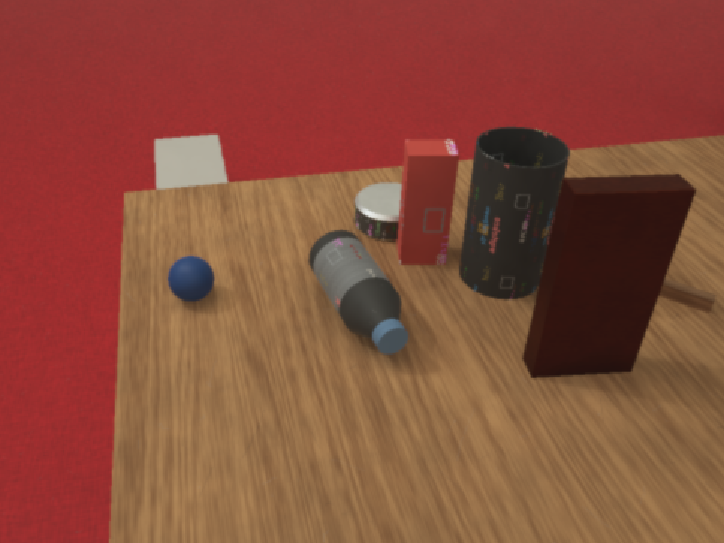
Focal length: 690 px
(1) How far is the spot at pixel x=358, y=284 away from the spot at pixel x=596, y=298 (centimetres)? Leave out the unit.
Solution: 20.7
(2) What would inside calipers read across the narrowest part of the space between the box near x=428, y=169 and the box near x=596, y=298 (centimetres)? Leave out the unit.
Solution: 15.6
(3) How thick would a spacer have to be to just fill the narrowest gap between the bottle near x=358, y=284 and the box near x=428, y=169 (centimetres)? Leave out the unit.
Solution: 4.5
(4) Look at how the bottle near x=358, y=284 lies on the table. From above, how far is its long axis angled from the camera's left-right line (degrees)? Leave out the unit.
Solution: 67
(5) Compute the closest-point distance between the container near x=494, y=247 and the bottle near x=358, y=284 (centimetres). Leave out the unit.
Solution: 9.6
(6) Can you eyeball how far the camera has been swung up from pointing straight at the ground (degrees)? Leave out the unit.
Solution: 54
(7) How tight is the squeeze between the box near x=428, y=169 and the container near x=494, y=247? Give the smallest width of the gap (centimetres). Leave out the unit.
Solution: 1.4
